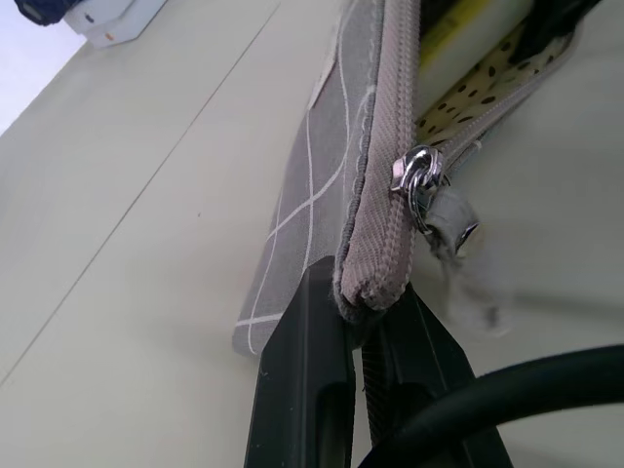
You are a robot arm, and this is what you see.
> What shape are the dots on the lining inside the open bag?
The dots are roundish spots.
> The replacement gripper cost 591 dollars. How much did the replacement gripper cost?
591 dollars
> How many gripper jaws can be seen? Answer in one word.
Two
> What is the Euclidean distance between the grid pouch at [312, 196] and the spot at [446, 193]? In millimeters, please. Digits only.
75
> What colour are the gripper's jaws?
The gripper's jaws are black.
